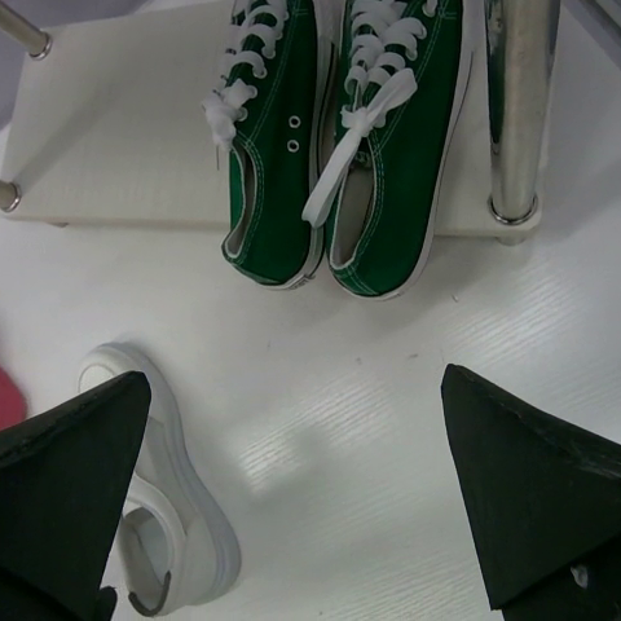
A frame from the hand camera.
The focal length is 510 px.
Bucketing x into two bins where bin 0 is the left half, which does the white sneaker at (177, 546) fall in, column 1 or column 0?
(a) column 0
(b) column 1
a
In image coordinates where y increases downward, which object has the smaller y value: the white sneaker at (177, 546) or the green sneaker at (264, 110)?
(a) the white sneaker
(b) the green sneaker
b
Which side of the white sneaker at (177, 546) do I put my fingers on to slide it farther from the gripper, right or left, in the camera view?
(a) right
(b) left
a
